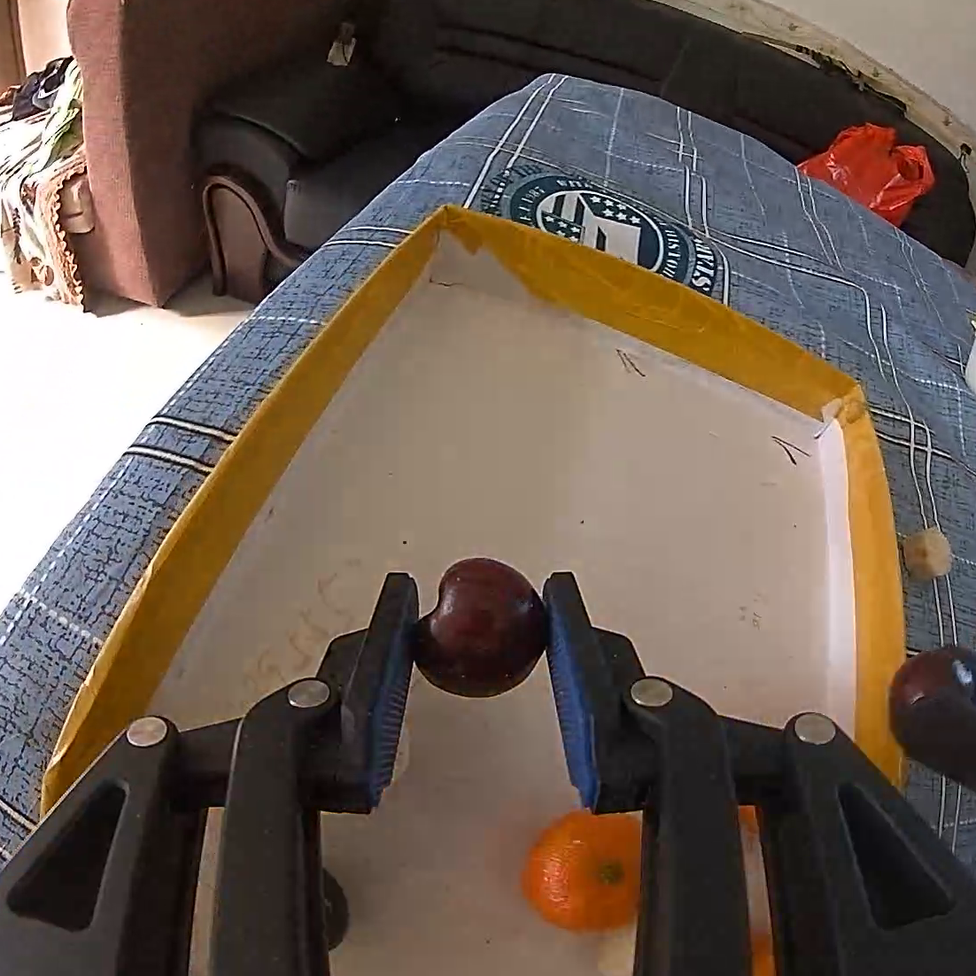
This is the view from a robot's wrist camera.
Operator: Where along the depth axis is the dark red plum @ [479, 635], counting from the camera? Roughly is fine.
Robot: 10 cm
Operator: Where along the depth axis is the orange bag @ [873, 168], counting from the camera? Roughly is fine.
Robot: 79 cm
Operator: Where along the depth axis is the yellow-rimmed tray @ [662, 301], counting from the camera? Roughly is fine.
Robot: 24 cm
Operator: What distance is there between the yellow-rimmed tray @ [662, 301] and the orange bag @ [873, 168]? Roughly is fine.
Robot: 103 cm
